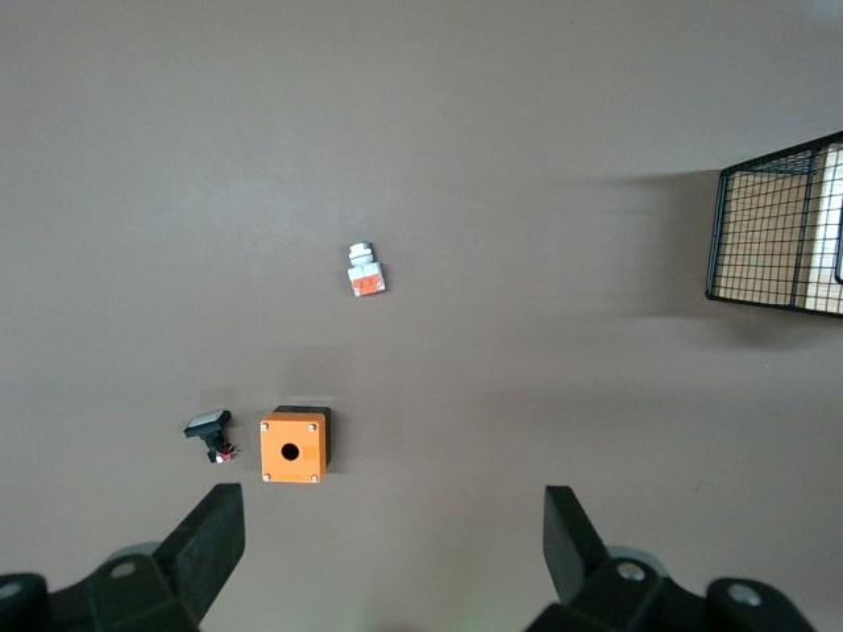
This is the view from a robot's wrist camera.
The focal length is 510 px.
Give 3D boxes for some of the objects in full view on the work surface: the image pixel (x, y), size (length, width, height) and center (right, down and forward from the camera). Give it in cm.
- orange box: [295, 445], [8.7, 7.8, 6.0], [-15.1, 15.4, 63.7] cm

